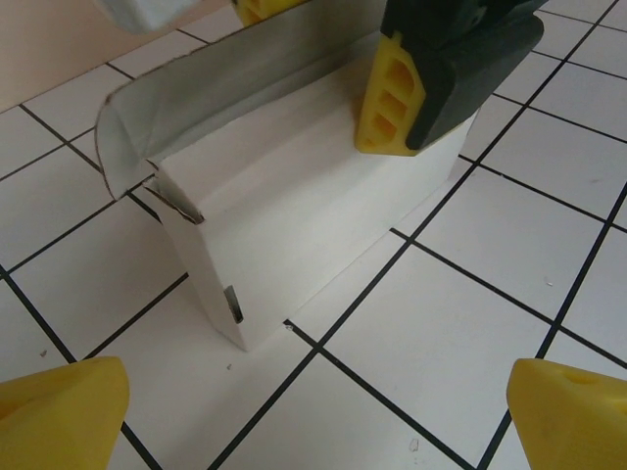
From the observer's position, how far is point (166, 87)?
126 millimetres

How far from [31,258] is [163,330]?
0.123 m

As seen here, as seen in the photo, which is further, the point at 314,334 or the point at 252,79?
the point at 314,334

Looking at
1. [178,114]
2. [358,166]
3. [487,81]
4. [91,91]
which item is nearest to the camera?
[487,81]

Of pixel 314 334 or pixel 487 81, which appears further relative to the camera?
pixel 314 334

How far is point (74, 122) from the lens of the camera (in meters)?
0.369

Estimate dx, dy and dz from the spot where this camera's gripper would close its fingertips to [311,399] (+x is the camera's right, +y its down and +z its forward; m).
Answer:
(-0.002, 0.053, 0.115)

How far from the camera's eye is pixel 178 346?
0.230 m

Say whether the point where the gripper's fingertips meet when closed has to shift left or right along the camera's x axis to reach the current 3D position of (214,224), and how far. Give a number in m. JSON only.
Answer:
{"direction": "left", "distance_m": 0.034}

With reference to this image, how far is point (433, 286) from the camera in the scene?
0.247 metres

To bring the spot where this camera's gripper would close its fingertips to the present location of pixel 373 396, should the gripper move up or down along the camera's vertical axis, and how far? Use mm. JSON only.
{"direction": "down", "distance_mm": 52}

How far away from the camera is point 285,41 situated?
0.144m

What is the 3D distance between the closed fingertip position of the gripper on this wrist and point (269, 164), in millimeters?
72

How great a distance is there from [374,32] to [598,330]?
208 mm

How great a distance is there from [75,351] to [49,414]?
0.628 ft

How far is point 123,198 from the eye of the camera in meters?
0.306

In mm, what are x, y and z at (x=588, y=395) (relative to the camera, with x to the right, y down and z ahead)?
(51, 29, 71)

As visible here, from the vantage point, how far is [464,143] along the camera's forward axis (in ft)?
1.074

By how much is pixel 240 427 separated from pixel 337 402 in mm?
52

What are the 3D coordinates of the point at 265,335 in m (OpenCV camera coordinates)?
(-0.027, 0.057, 0.225)

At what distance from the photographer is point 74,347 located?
23.2 cm

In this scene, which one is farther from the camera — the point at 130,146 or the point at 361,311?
the point at 361,311

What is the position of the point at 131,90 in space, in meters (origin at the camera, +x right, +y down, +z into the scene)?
(-0.055, -0.045, 0.118)

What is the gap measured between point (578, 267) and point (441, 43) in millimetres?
224

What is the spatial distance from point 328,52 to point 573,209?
227mm

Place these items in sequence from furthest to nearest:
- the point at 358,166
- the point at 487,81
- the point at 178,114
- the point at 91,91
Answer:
the point at 91,91 → the point at 358,166 → the point at 178,114 → the point at 487,81

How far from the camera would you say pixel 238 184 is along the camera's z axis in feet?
0.414
